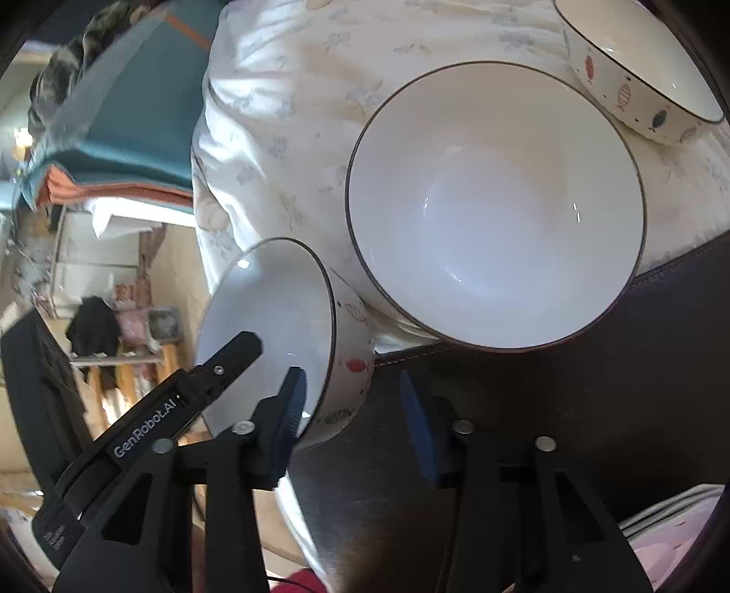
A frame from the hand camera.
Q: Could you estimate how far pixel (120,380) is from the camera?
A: 113.7 cm
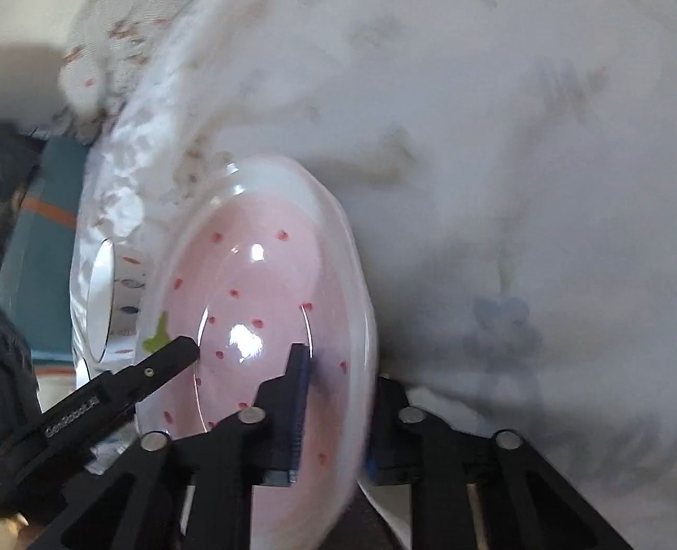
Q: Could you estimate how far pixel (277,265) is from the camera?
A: 15.0 cm
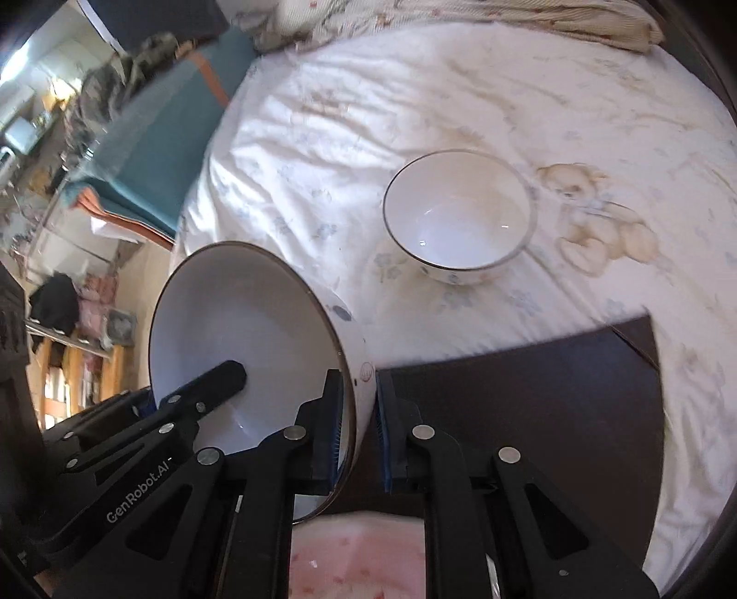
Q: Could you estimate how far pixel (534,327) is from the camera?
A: 18.4 cm
